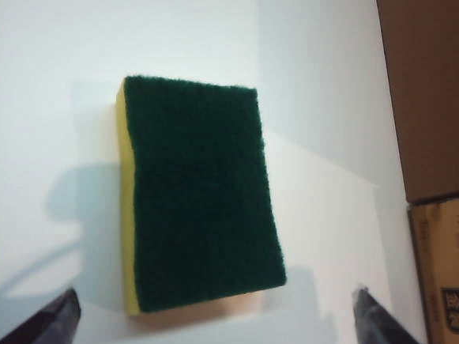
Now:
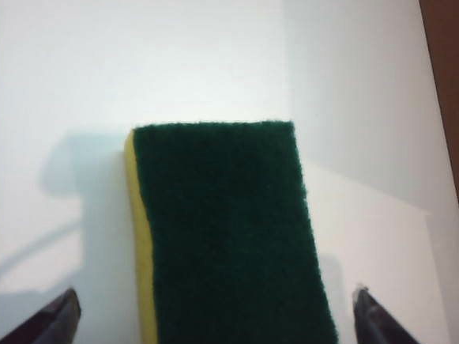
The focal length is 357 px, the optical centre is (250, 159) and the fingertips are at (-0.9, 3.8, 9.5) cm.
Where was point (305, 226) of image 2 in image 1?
[261, 171]
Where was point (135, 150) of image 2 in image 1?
[125, 94]
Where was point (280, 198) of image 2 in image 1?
[241, 147]
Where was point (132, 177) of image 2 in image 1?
[121, 117]
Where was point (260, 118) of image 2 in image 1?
[229, 83]
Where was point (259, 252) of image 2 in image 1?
[222, 186]
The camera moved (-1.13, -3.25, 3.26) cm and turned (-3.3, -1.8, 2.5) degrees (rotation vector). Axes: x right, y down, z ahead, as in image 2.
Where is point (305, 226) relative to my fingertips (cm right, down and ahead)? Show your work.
Same point in image 1: (261, 171)
Lens distortion: small
With the camera's turn undone = (261, 171) rotated by (3.3, 1.8, -2.5) degrees = (272, 150)
Shift in y = 150 - 226 = -76 px
Pixels from centre = 150 - 159 = -9 px
Depth = (focal length × move down - pixels from centre × move ahead) / shift = (357 × (-3.25) - (-9) × 3.26) / (-76) = (-1160.25 - (-29.34)) / (-76) = -1130.91 / (-76) = 14.9 cm
Right of the camera = (x - centre x) × depth / focal length = (305 - 250) × 14.9 / 357 = 2.3 cm
Down from the camera = (y - centre y) × depth / focal length = (226 - 159) × 14.9 / 357 = 2.8 cm
From the fingertips = (right, down, depth) - fingertips = (2.3, 2.8, 14.9) - (-0.9, 3.8, 9.5) = (3.2, -1.0, 5.4) cm
Would the fingertips close on that exact spot? no
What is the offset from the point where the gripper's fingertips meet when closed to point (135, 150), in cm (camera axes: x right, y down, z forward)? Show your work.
Same point in image 1: (125, 94)
Lens distortion: small
With the camera's turn undone = (125, 94) rotated by (3.3, 1.8, -2.5) degrees = (133, 79)
Shift in y = 79 - 150 = -71 px
Pixels from centre = 79 - 159 = -80 px
Depth = (focal length × move down - pixels from centre × move ahead) / shift = (357 × (-3.25) - (-80) × 3.26) / (-71) = (-1160.25 - (-260.8)) / (-71) = -899.45 / (-71) = 12.7 cm
Right of the camera = (x - centre x) × depth / focal length = (135 - 250) × 12.7 / 357 = -4.1 cm
Down from the camera = (y - centre y) × depth / focal length = (150 - 159) × 12.7 / 357 = -0.3 cm
From the fingertips = (right, down, depth) - fingertips = (-4.1, -0.3, 12.7) - (-0.9, 3.8, 9.5) = (-3.2, -4.1, 3.2) cm
Would the fingertips close on that exact spot? no
